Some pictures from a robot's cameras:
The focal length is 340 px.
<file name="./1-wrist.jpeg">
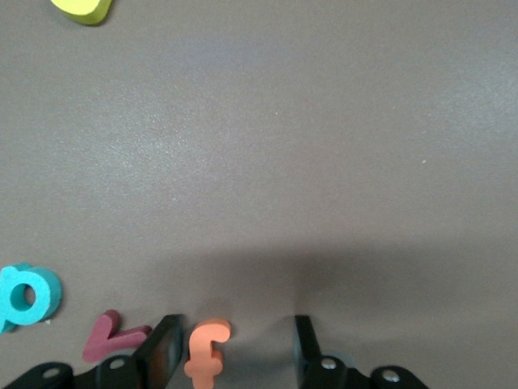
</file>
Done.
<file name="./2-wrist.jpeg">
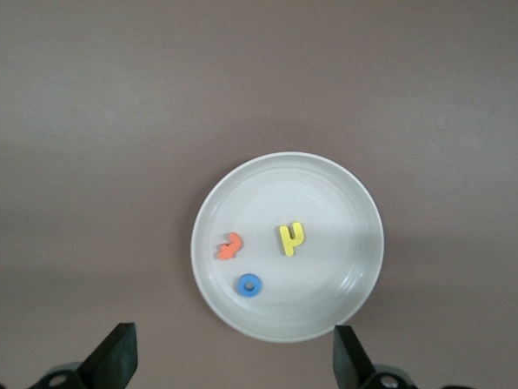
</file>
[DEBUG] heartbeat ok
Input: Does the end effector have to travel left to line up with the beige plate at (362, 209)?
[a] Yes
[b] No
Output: [b] No
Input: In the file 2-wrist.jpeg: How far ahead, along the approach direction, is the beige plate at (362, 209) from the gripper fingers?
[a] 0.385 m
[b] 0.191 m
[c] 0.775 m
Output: [b] 0.191 m
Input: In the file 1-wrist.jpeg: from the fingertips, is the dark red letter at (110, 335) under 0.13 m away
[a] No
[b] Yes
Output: [b] Yes
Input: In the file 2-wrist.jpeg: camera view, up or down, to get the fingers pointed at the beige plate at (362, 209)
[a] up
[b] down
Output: [a] up
